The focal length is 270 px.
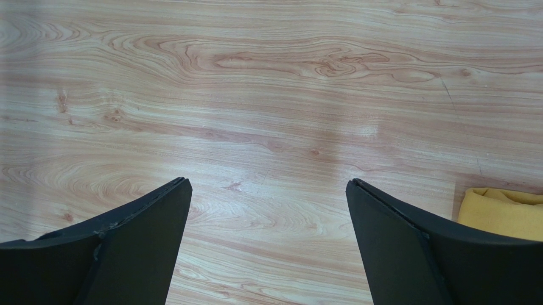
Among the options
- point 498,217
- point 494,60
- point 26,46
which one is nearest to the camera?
point 498,217

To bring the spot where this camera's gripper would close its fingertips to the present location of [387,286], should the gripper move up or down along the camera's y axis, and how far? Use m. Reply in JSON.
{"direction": "down", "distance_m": 0.032}

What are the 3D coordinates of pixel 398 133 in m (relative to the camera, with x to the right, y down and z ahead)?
(0.149, -0.020, 0.309)

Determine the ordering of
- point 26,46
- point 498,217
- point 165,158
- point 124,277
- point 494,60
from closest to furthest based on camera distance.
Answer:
1. point 124,277
2. point 498,217
3. point 494,60
4. point 165,158
5. point 26,46

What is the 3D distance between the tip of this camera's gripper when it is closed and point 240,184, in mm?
202

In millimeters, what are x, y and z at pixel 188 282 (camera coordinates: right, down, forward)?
(-108, 178, 369)

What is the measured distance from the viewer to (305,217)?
334 mm

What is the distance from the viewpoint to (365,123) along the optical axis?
1.033 ft

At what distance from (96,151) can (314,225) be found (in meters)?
0.318

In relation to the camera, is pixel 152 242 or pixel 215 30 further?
pixel 215 30

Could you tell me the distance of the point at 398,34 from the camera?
0.995 feet

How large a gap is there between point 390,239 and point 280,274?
27.9cm

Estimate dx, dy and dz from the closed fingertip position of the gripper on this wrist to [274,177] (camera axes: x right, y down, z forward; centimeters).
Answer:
(0.9, 1.5, 18.9)

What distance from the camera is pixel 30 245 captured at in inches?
2.23

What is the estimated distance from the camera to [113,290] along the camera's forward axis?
79 mm

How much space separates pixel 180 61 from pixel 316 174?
0.741 ft

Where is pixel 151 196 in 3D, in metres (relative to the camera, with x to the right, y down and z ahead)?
(-0.049, 0.019, 0.114)

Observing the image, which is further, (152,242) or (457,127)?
(457,127)

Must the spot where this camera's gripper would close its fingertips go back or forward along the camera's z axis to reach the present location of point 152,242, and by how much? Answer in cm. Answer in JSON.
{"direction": "back", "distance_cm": 4.6}

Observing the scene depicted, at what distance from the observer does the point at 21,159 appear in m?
0.411

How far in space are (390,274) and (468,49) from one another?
0.302m

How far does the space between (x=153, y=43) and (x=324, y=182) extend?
0.935ft

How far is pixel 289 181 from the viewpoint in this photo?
335 mm

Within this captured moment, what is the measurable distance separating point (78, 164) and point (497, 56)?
0.541 metres

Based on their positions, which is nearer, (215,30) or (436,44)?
(436,44)

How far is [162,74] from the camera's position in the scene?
0.360 meters

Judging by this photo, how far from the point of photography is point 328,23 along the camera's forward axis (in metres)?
0.317
